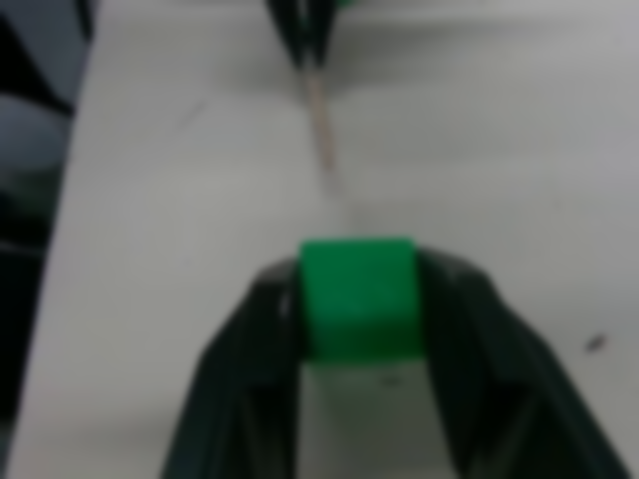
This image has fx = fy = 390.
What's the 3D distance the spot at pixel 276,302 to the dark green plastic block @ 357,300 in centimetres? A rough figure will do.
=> 2 cm
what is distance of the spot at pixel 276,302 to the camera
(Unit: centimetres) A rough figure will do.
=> 7 cm
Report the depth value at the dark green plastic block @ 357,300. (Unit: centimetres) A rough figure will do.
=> 9 cm
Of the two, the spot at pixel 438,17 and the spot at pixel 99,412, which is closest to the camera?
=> The spot at pixel 99,412
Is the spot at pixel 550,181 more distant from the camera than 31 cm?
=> No
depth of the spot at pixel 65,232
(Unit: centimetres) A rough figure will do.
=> 13 cm
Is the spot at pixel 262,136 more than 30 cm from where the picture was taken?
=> No
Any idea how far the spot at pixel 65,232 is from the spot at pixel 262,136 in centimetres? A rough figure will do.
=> 7 cm
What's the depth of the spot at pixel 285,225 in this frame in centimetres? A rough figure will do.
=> 13 cm
